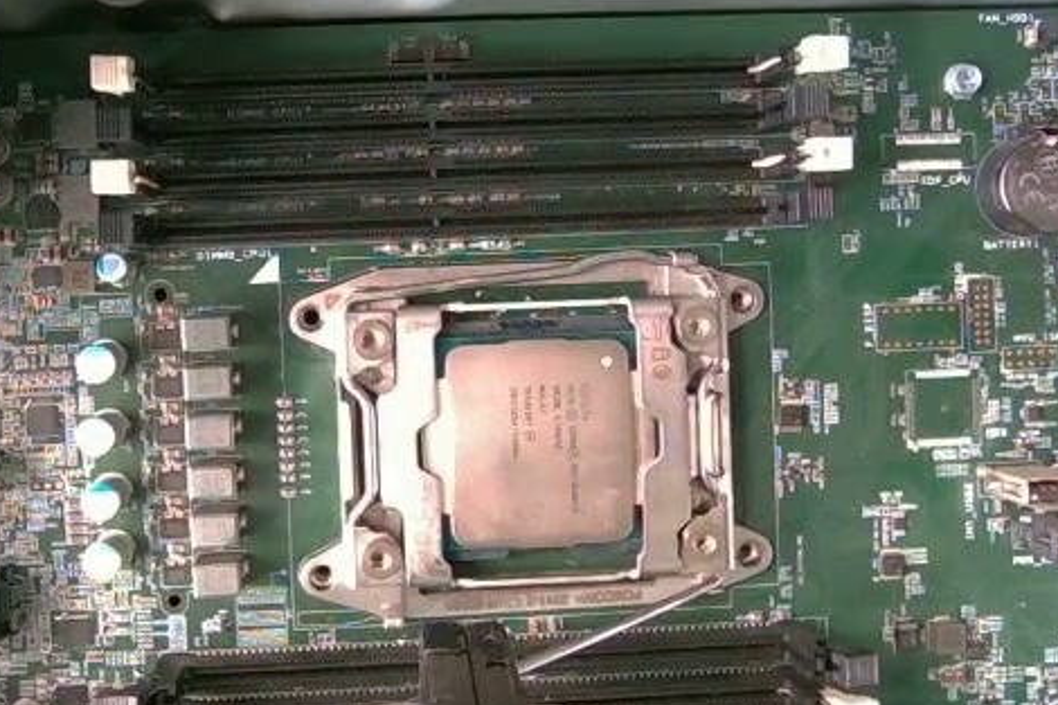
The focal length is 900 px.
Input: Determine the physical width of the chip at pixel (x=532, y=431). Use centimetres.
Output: It measures about 4 centimetres.
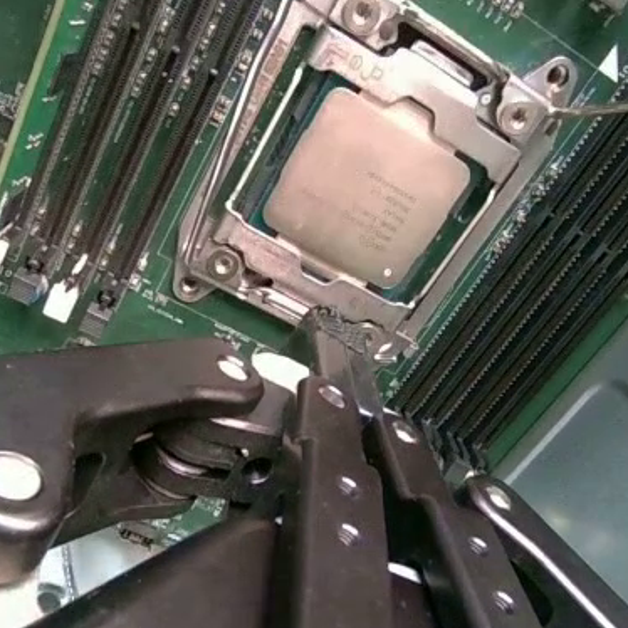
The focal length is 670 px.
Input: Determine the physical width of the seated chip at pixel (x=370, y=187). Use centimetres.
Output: It measures about 4 centimetres.
